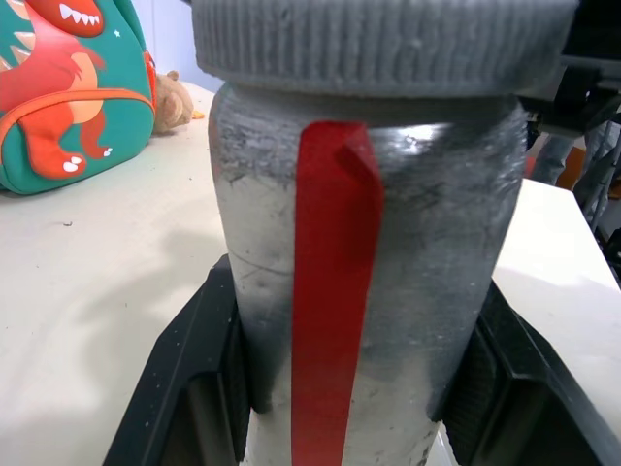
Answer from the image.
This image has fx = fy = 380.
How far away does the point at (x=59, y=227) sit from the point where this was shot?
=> Around 29.5 centimetres.
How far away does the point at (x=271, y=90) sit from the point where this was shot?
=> Around 5.6 centimetres.
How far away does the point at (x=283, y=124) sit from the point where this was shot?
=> Around 5.5 centimetres.
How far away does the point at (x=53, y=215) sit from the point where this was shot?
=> Around 30.6 centimetres.
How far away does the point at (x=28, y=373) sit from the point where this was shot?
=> Around 19.8 centimetres.
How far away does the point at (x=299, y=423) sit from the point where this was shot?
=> Around 6.7 centimetres.
